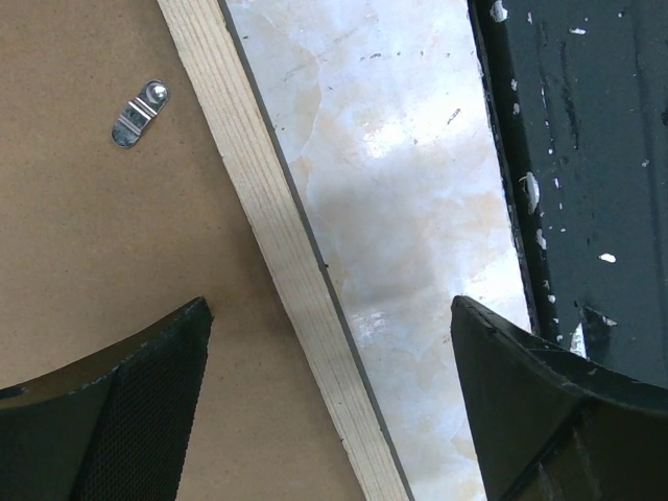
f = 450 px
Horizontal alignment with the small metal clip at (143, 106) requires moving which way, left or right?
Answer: left
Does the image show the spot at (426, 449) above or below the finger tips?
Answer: below
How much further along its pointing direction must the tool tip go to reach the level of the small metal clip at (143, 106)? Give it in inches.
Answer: 1.4 in
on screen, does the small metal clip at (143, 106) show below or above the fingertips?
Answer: above
